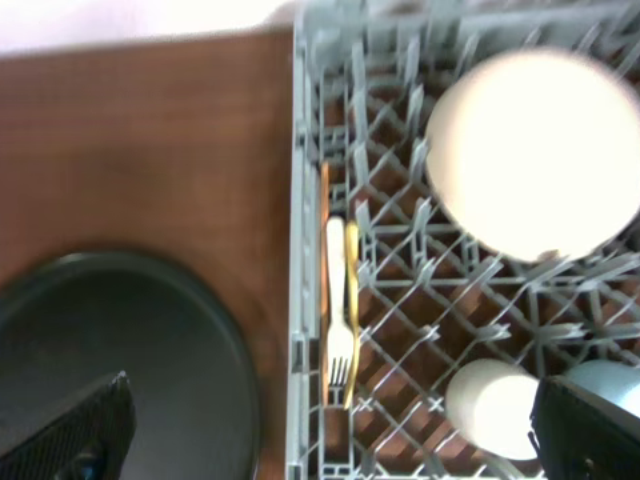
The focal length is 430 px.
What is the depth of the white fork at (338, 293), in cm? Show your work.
Real size ≈ 16.3 cm
Edges: (338, 216), (340, 385)
Apparent size = √((340 − 338)² + (385 − 216)²) = 169 px
Depth = focal length × real size ÷ apparent size = 430 × 16.3 ÷ 169 = 41.5 cm
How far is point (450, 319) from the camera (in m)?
0.423
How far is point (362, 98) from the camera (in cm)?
45.3
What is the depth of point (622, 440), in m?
0.068
